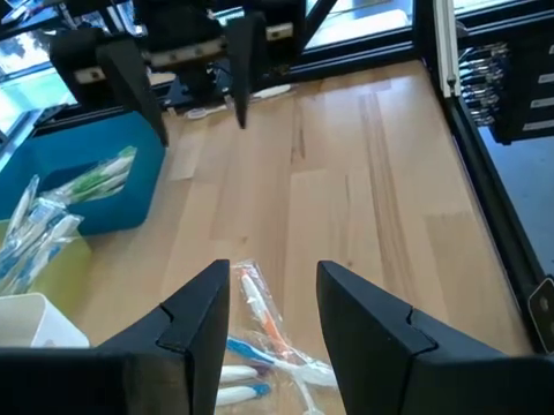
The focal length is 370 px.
how far should the hand go to the side and up or down to be in front of the toothbrush at (232, 395)
Report lengths in centimeters. Return JSON. Count right and down as positive.
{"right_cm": -1.5, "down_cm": 19.7}

the depth at the toothbrush at (232, 395)? Report lengths in centimeters. Return JSON.
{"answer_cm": 31.2}

